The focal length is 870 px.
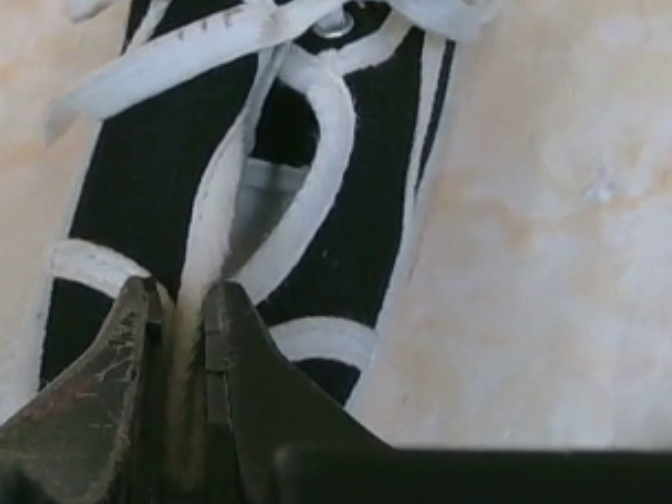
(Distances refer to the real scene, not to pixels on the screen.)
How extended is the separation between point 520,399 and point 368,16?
0.118 m

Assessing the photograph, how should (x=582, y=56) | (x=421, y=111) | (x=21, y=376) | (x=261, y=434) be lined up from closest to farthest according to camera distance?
(x=261, y=434) < (x=421, y=111) < (x=21, y=376) < (x=582, y=56)

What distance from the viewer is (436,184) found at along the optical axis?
0.262 m

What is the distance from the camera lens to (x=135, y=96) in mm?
168

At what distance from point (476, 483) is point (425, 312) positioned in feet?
0.716

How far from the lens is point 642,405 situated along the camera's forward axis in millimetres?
250

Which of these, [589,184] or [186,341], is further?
[589,184]

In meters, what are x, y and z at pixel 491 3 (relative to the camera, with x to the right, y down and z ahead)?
(0.037, -0.060, 0.212)

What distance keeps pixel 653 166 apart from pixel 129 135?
0.163 metres

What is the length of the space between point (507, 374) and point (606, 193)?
60 mm

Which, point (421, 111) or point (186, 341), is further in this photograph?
point (421, 111)

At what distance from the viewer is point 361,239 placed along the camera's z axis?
17.8cm

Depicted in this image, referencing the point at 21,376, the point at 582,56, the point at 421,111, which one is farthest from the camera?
the point at 582,56

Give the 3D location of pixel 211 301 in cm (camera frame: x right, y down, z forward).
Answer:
(-2.1, 0.8, 14.2)

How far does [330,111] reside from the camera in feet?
0.570

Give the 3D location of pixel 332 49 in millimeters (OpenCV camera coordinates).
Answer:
(-1, -43, 182)

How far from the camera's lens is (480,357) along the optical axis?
25.2 centimetres

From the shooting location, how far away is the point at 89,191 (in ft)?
0.554

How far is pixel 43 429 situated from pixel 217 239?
68mm

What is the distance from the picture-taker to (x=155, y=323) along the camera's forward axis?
133 mm

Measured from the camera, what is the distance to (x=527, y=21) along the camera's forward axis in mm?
273

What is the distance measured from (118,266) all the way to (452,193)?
5.20 inches

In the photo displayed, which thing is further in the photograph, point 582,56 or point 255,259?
point 582,56
